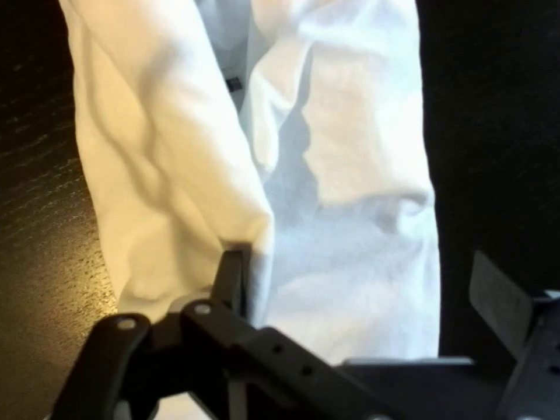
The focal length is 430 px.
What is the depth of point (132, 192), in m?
0.181
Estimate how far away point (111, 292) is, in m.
0.227
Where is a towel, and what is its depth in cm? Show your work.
Pixel: (249, 98)
Edges: (88, 187), (427, 168)
Size in pixels = sqrt((427 - 88)^2 + (187 - 168)^2) = 340 px
True size ≈ 14.9 cm
Depth = focal length * true size / size in pixels = 430 * 14.9 / 340 = 18.8 cm
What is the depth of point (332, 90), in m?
0.187
